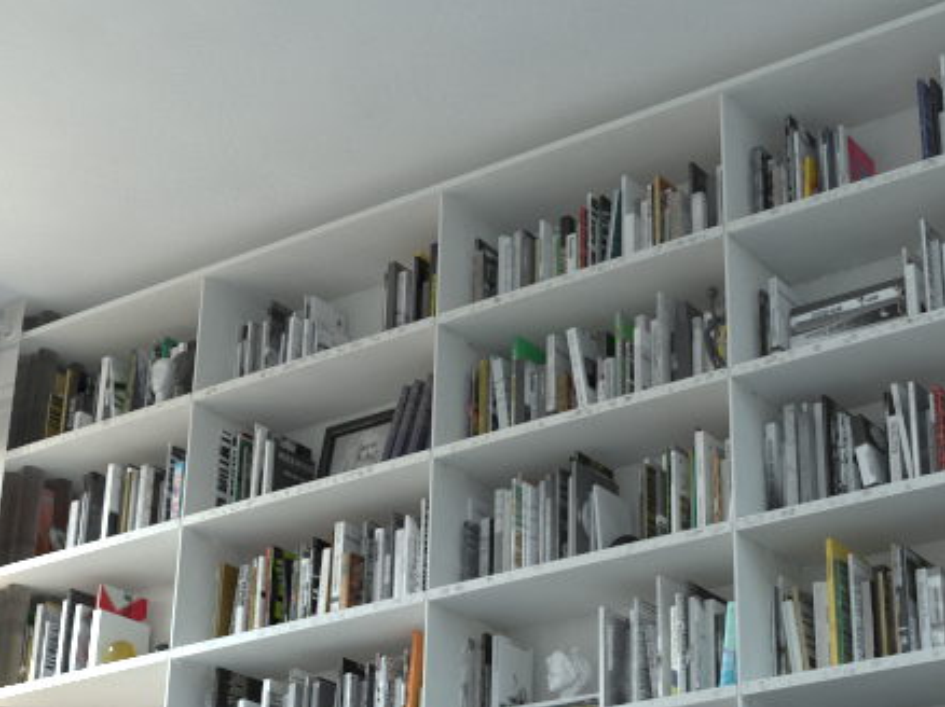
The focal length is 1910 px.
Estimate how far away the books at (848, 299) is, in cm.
440.9
